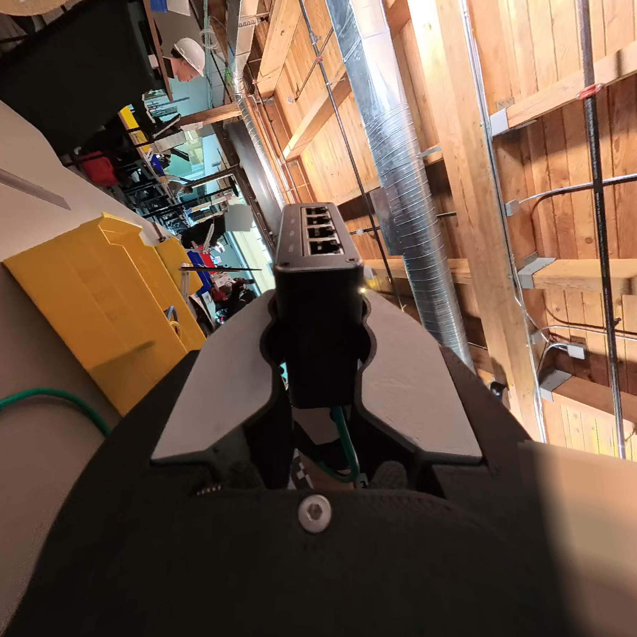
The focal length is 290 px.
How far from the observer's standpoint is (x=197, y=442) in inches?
2.62

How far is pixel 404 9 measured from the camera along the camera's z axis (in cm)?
241.7

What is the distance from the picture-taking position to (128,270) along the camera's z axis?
31.2 cm

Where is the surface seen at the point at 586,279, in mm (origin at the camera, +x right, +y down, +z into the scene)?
(1961, -293, 2064)

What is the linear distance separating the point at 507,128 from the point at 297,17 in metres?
3.77

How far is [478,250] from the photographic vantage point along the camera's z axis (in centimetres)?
245.1

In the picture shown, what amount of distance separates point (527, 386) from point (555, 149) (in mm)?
2117

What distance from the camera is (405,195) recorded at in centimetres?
252.3

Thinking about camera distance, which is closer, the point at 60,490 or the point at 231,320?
the point at 231,320

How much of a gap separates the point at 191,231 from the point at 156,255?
11.930 ft

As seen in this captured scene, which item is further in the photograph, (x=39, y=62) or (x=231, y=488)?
(x=39, y=62)

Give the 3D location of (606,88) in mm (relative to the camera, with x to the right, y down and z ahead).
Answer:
(1801, -1443, 1732)

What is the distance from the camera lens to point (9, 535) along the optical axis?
0.587 ft

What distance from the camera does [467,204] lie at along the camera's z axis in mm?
2348

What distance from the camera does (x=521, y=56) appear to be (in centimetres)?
199.5

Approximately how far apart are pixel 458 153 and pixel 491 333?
165.5cm

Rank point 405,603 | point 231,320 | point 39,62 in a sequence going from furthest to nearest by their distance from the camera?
1. point 39,62
2. point 231,320
3. point 405,603

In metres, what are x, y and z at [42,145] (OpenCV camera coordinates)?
(-0.519, -0.327, 0.547)

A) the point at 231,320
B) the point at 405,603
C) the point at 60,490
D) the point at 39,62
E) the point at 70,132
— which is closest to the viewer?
the point at 405,603

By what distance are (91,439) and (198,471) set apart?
311mm

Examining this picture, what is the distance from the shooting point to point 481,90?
2.03 meters

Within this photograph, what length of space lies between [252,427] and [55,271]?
1.134 ft

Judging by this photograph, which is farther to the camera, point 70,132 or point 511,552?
point 70,132
